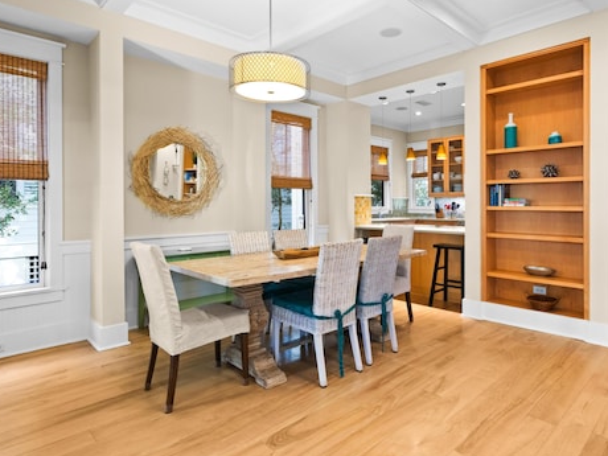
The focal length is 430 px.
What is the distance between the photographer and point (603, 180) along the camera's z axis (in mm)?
3398

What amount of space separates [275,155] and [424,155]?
173 inches

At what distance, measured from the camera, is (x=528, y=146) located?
399 cm

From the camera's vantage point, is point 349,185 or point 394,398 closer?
point 394,398

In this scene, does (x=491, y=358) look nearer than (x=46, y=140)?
Yes

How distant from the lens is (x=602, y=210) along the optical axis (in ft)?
11.2

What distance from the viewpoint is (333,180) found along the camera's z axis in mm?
5844

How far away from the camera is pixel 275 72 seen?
3006 mm

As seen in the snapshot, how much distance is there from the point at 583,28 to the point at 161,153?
4018 millimetres

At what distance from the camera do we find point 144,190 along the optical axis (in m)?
4.30

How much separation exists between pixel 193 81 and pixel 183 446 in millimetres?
3659

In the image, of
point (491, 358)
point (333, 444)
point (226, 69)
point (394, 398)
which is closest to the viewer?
point (333, 444)

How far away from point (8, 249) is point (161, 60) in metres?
2.17

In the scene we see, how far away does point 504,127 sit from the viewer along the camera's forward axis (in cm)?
423

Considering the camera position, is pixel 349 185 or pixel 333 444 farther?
pixel 349 185

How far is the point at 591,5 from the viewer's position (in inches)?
130

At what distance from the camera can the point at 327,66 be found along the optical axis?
522 centimetres

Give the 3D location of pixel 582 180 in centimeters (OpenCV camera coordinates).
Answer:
(242, -41, 351)

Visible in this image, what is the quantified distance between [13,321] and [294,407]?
8.32 feet

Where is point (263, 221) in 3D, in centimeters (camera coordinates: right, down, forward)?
(-47, -8, 517)

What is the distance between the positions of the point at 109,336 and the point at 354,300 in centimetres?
215

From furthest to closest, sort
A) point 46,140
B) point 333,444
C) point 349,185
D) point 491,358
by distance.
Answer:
point 349,185 → point 46,140 → point 491,358 → point 333,444

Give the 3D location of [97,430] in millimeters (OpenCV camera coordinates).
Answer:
(-1097, 1084, 2368)
